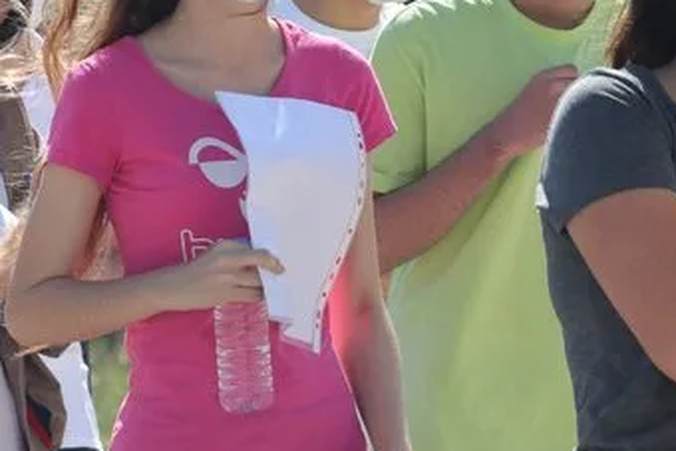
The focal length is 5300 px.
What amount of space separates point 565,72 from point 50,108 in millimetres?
1522

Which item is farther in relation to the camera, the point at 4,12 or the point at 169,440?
the point at 4,12

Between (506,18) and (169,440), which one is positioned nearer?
(169,440)

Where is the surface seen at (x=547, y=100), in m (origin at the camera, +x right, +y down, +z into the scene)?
(0.36, -0.22, 9.12)

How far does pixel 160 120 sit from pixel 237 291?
389mm

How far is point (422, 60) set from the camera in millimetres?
9449

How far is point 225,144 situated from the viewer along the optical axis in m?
7.56

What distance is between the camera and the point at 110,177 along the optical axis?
298 inches

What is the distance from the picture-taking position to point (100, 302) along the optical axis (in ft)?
24.3

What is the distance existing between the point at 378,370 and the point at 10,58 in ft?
6.01

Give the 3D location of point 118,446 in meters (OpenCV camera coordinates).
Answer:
(-0.32, 0.32, 7.75)

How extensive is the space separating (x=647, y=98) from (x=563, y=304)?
14.2 inches

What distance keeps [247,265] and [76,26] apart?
0.95m

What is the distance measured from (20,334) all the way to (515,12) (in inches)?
83.6

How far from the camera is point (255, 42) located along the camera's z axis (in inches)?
311

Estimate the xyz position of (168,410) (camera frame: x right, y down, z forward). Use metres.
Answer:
(-0.24, 0.26, 7.56)

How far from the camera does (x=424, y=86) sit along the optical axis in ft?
31.1

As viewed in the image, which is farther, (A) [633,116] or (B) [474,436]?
(B) [474,436]

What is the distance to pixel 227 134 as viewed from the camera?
7.58m

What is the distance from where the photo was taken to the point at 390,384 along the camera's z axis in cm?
785

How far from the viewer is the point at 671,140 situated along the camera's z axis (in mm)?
7047
